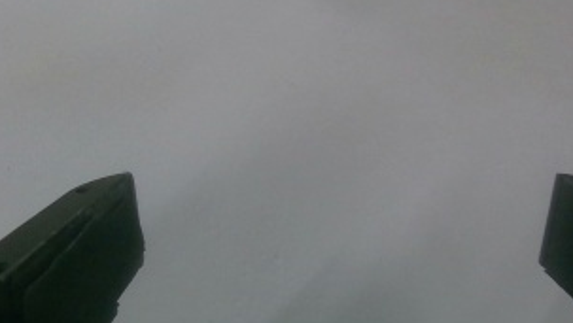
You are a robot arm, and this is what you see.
depth to pixel 70,38 ... 26.5 centimeters
more remote of pixel 416,187 and pixel 324,65 ... pixel 324,65
pixel 161,216 distance from lens ... 17.2 centimeters
pixel 416,187–pixel 362,118 distance ... 4.3 centimeters
range to pixel 273,265 ... 15.1 centimeters
pixel 362,118 camera depth ... 18.4 centimeters
